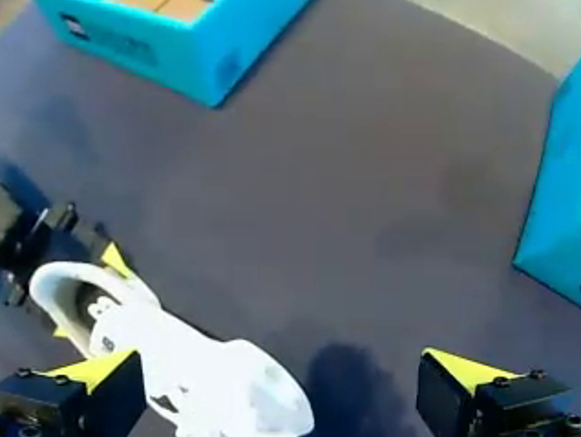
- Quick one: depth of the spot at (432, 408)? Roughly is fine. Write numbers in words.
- ten centimetres
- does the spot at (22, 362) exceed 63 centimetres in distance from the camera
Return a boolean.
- false
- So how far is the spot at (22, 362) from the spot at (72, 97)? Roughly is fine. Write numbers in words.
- thirty-eight centimetres
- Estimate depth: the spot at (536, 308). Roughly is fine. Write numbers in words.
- thirty-seven centimetres
